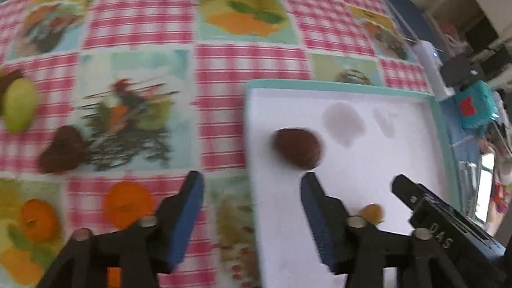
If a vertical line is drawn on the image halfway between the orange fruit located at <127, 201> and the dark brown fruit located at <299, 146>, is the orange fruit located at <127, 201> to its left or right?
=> left
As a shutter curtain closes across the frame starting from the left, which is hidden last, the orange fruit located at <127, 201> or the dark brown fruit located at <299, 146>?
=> the dark brown fruit
